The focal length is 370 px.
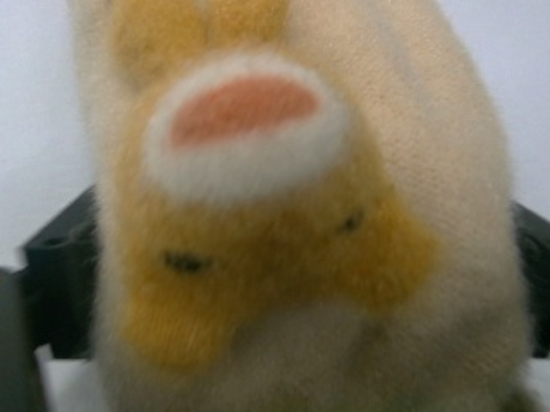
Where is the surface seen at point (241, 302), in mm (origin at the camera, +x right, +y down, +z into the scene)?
(-6, 18, 67)

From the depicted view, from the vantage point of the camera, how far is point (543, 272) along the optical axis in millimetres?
79

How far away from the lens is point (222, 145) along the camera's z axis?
2.45 inches

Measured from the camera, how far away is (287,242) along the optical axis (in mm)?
65

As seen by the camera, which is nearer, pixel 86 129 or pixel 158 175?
pixel 158 175

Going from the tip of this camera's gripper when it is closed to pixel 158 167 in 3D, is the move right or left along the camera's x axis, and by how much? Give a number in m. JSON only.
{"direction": "left", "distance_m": 0.026}

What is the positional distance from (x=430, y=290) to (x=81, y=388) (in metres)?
0.075

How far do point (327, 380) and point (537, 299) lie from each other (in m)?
0.050

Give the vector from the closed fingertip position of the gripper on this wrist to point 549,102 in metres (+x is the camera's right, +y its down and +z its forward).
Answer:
(0.077, -0.038, 0.002)

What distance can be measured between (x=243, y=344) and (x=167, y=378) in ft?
0.049

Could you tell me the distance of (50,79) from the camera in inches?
4.34

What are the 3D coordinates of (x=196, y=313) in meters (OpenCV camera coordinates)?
(-0.014, 0.019, 0.066)

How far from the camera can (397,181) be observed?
0.237 ft

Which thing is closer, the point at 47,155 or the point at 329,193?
the point at 329,193

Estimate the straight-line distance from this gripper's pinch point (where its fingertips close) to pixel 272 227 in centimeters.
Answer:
5.0

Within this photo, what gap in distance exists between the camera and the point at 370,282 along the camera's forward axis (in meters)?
0.069

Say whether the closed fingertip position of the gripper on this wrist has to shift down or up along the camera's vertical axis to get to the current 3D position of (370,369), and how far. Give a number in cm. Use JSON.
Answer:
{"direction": "down", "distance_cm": 2.5}

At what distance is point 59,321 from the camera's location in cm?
7.6

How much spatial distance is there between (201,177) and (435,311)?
5.0cm

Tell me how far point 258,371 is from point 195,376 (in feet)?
0.038

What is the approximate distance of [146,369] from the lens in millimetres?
67

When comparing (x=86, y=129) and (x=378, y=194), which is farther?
(x=86, y=129)

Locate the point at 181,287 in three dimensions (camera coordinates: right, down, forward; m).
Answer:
(-0.017, 0.014, 0.065)

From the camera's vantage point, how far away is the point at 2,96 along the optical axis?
0.108m
